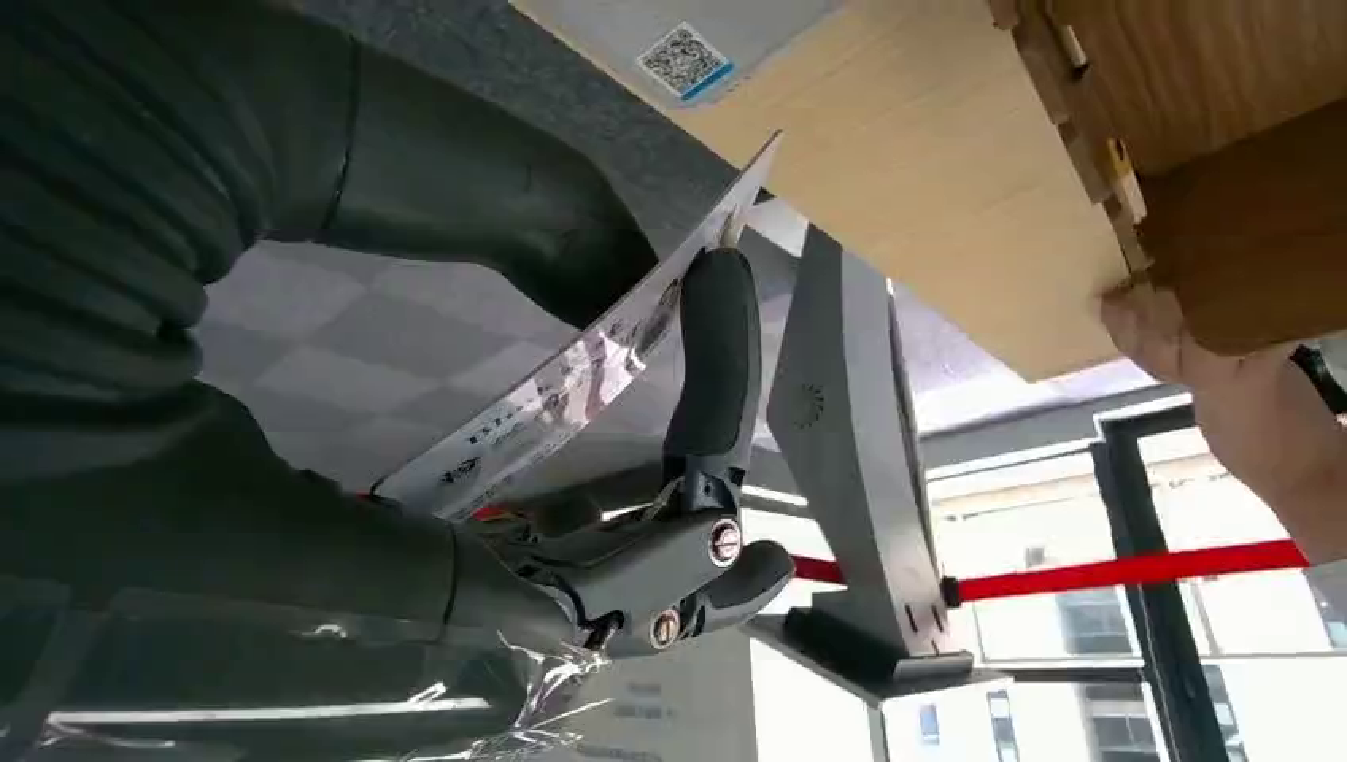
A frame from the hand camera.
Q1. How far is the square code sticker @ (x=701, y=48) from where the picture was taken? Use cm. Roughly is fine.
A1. 22 cm

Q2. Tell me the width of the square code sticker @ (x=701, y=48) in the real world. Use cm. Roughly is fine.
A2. 2 cm

